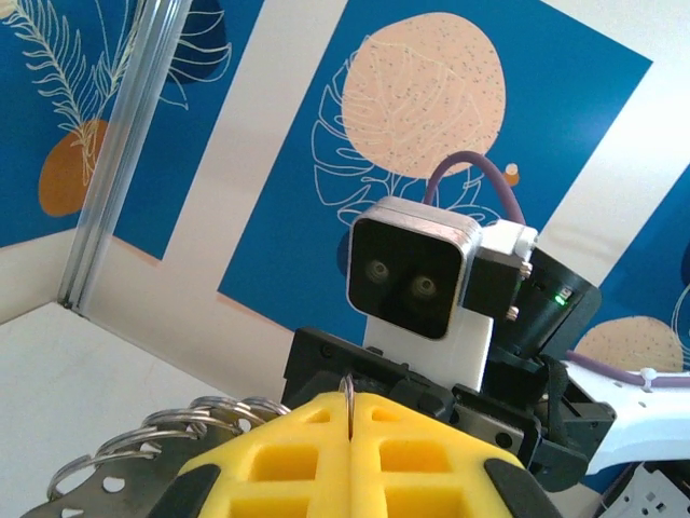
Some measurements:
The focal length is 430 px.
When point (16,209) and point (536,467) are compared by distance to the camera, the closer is point (536,467).
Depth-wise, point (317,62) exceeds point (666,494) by 248 mm.
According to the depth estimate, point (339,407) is 83 mm from the camera.
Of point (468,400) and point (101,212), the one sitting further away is point (101,212).
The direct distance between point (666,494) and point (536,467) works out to 253 mm.
